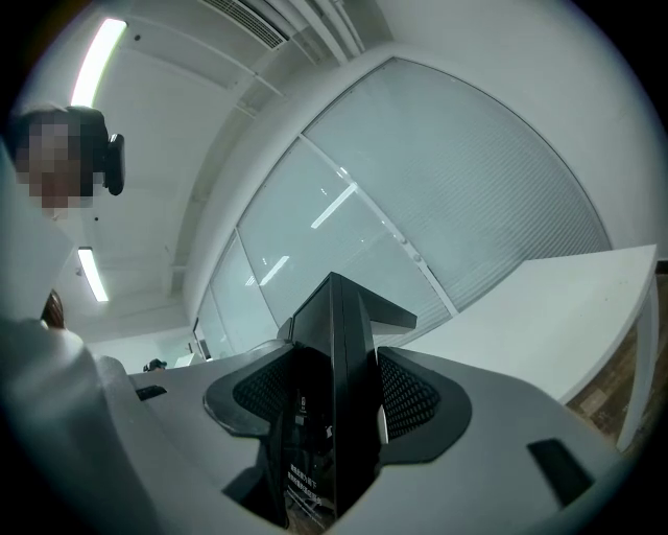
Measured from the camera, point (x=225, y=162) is 1.62 m away.
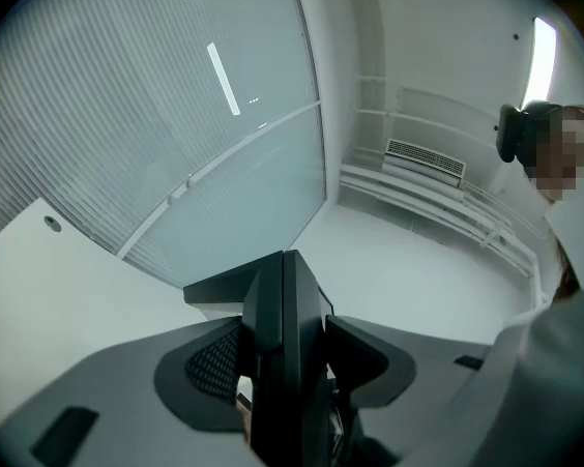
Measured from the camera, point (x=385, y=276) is 1.41 m away.
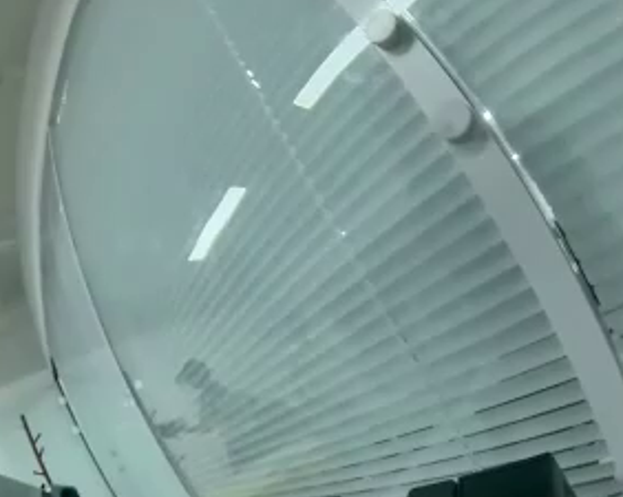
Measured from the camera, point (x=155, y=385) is 0.78 m away.
